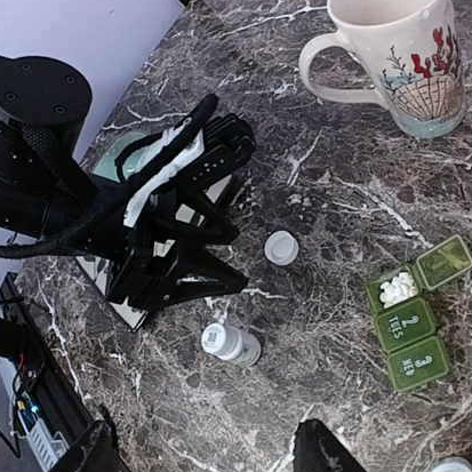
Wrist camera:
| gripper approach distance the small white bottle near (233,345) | 178 millimeters |
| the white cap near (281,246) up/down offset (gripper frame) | down by 72 millimeters |
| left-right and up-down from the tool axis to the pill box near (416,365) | right by 139 millimeters, down by 82 millimeters |
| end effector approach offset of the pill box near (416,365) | 104 millimeters |
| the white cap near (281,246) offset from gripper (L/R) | right by 71 millimeters |
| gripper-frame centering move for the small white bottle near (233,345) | right by 23 millimeters, down by 120 millimeters |
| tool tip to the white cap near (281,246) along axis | 260 millimeters |
